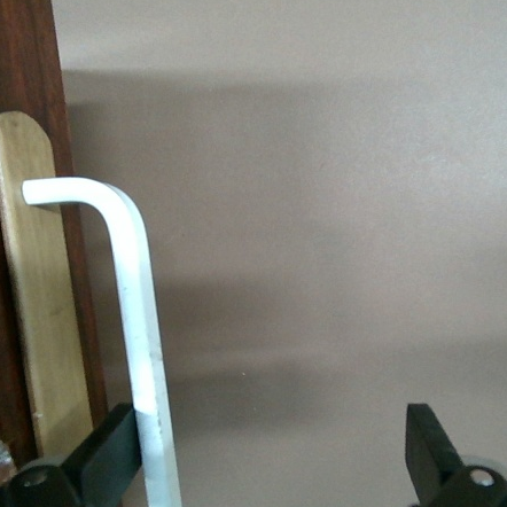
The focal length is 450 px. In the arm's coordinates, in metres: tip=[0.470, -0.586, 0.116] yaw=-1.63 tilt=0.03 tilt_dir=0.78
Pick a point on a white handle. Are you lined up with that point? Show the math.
White handle: pixel (125, 226)
Spot straight below the gripper: (293, 346)
Error right in the picture ≈ -0.044 m
Error up in the picture ≈ 0.078 m
Picture right, in the arm's axes = (cos(yaw), sin(yaw)) = (cos(-1.63), sin(-1.63)) = (-0.059, -0.998)
Picture up, in the arm's axes = (-sin(yaw), cos(yaw)) = (0.998, -0.059)
Move = error right * picture right + error up * picture up = -0.044 * (-0.059, -0.998) + 0.078 * (0.998, -0.059) = (0.080, 0.039) m
Goal = tip + move = (0.470, -0.586) + (0.080, 0.039) = (0.550, -0.547) m
Length of the move = sqrt(0.080^2 + 0.039^2) = 0.089 m
Lined up (within 0.02 m)? 0.089 >= 0.02, so no
